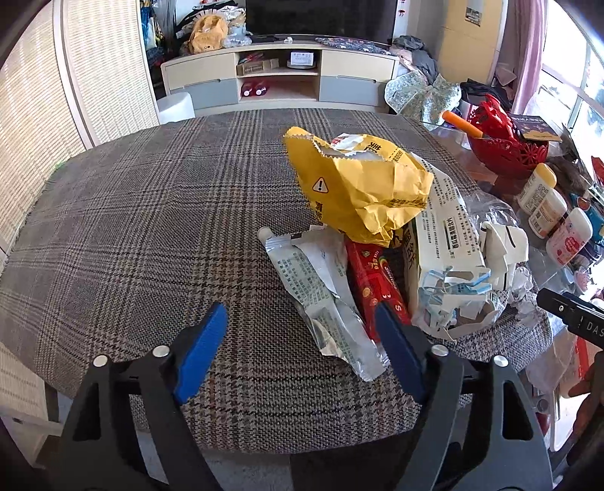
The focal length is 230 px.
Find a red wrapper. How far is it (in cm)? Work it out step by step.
Location: (373, 279)
Edges: (352, 294), (393, 279)
Size in the image = √((393 − 352)² + (294 − 279)²) = 44 px
Actual size ≈ 3.2 cm
Distance from the camera = focal length × actual size ÷ size in the image = 230 × 3.2 ÷ 44 = 16.7 cm
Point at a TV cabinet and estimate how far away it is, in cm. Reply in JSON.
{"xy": [279, 71], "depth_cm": 115.1}
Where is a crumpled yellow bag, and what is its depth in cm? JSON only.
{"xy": [362, 188], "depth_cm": 13.0}
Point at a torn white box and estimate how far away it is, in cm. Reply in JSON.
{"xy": [446, 264], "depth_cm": 14.9}
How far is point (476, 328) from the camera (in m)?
0.131
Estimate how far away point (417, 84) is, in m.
1.170
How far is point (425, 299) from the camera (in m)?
0.137
